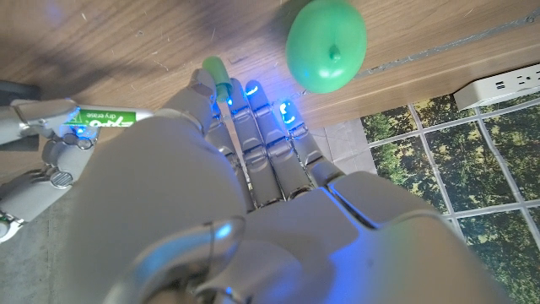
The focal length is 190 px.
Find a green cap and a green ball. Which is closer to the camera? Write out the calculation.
Green cap: pixel (218, 74), depth ≈ 12.8 cm
Green ball: pixel (326, 46), depth ≈ 14.9 cm
Depths: 12.8 < 14.9
Closer to the camera: green cap
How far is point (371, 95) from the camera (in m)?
0.397
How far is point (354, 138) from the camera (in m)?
0.538
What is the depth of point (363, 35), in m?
0.155
